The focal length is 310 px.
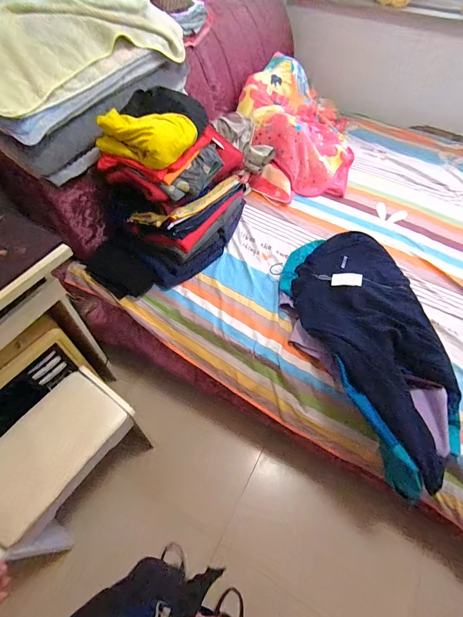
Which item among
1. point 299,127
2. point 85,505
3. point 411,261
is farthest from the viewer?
point 299,127

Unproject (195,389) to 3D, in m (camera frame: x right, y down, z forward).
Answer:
(-0.128, 0.290, 1.099)

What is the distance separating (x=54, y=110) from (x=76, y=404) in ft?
2.567

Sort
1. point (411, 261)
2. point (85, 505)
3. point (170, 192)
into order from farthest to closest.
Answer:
point (411, 261)
point (85, 505)
point (170, 192)

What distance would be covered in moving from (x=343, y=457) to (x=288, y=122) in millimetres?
1315

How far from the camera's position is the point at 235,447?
1091 mm

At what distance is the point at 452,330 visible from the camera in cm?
102.4

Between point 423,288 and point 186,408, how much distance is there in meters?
0.972

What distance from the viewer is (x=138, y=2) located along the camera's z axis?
101.4 cm

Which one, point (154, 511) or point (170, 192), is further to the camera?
point (154, 511)

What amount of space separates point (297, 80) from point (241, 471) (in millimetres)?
1772

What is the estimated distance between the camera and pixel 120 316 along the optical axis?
108.8 centimetres

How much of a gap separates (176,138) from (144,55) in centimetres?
39.1

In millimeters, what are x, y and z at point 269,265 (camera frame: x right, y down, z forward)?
(143, -160, 1142)

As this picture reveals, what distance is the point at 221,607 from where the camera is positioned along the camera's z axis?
2.854ft

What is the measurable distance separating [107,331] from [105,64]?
84.5 centimetres

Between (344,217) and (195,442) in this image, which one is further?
(344,217)

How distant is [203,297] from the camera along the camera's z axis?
3.499ft

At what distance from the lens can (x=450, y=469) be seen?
0.814 m

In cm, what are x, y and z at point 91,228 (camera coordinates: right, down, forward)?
(-46.1, -26.3, 101.0)

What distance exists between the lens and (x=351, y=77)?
1.856 meters

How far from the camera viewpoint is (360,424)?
0.872 m

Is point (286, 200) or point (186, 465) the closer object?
point (186, 465)
